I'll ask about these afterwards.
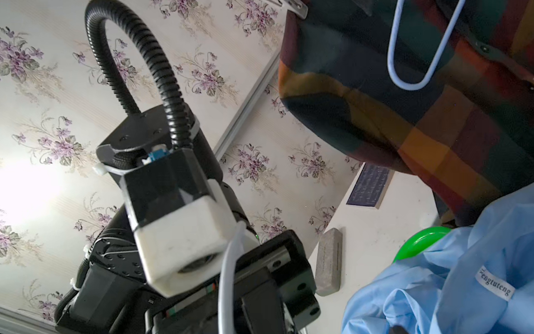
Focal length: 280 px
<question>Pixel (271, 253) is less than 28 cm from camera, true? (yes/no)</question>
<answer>Yes</answer>
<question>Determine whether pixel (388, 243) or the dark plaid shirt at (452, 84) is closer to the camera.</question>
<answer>The dark plaid shirt at (452, 84)</answer>
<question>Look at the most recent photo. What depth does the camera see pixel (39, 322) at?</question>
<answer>72 cm</answer>
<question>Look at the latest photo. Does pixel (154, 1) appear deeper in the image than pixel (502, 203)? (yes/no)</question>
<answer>Yes</answer>
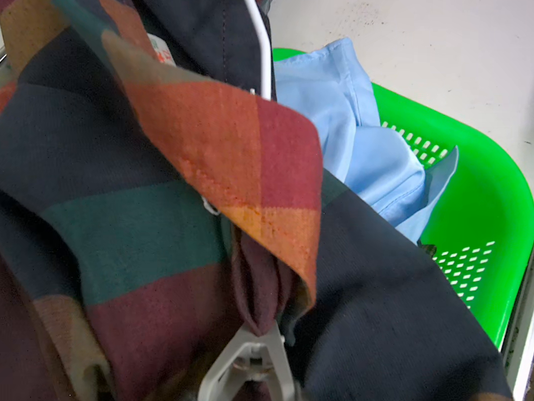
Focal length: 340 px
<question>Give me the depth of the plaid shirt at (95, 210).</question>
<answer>11 cm</answer>
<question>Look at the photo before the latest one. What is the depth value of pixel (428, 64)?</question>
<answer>34 cm</answer>
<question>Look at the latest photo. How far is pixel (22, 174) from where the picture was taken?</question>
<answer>11 cm</answer>
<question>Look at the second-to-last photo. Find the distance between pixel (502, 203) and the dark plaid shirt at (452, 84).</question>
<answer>15 cm</answer>
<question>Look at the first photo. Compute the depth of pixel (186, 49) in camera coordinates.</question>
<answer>78 cm</answer>
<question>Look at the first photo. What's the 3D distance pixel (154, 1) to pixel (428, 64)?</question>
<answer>68 cm</answer>
